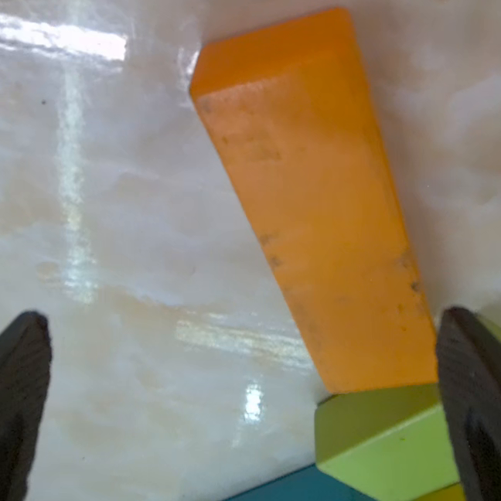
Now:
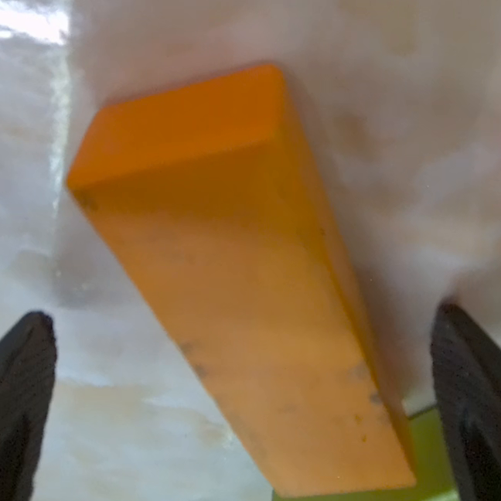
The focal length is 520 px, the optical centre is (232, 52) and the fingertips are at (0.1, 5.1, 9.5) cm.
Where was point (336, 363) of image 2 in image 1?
[385, 253]
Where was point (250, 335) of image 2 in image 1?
[318, 228]
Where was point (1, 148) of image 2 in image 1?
[119, 81]
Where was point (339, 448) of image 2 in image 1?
[382, 339]
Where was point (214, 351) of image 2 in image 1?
[287, 243]
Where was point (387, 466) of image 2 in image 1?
[421, 357]
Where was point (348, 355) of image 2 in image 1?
[395, 245]
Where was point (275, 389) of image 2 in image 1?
[334, 279]
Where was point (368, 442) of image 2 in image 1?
[407, 332]
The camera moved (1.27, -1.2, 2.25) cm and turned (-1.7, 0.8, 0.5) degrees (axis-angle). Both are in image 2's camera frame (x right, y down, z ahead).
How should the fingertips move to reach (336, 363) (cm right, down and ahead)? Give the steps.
In image 1: (385, 253)
Lens distortion: small
Corrected for the turn = (385, 253) rotated by (1.7, -0.8, -0.5) degrees = (377, 233)
Disparity in y = 233 - 363 = -130 px
Pixels from centre = 233 - 52 = 181 px
Depth = (focal length * move down - pixels from centre * move ahead) / disparity = (520 * (-1.2) - 181 * 2.25) / (-130) = (-624 - 407.25) / (-130) = -1031.25 / (-130) = 7.9 cm
Right of the camera ~ 1.6 cm
Down from the camera ~ 4.4 cm
From the fingertips = (right, down, depth) - fingertips = (1.6, 4.4, 7.9) - (0.1, 5.1, 9.5) = (1.5, -0.7, -1.6) cm
Between the fingers? maybe
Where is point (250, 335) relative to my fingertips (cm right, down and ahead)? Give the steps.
In image 1: (318, 228)
Lens distortion: small
Corrected for the turn = (318, 228) rotated by (1.7, -0.8, -0.5) degrees = (311, 210)
Disparity in y = 210 - 335 = -125 px
Pixels from centre = 210 - 52 = 158 px
Depth = (focal length * move down - pixels from centre * move ahead) / disparity = (520 * (-1.2) - 158 * 2.25) / (-125) = (-624 - 355.5) / (-125) = -979.5 / (-125) = 7.8 cm
Right of the camera ~ 0.3 cm
Down from the camera ~ 4.0 cm
From the fingertips = (right, down, depth) - fingertips = (0.3, 4.0, 7.8) - (0.1, 5.1, 9.5) = (0.2, -1.1, -1.7) cm
Between the fingers? maybe
